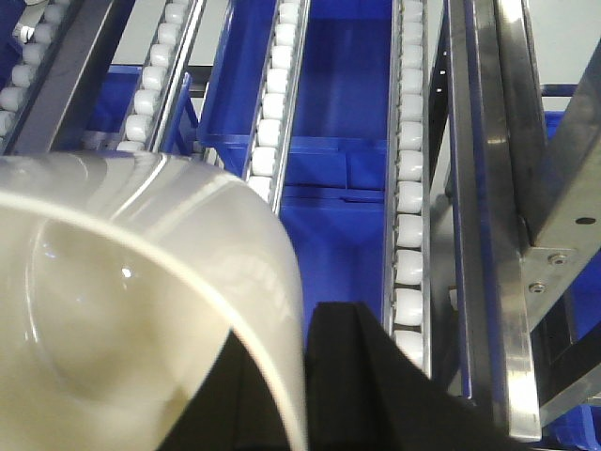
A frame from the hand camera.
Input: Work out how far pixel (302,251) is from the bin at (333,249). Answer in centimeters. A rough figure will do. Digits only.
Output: 6
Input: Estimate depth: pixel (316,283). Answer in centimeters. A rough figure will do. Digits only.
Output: 90
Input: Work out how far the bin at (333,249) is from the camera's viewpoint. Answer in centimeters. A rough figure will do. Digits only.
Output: 92
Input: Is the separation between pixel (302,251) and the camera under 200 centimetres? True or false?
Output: True.
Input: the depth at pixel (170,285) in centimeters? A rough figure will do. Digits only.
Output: 15
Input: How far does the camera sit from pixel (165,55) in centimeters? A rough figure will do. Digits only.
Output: 56
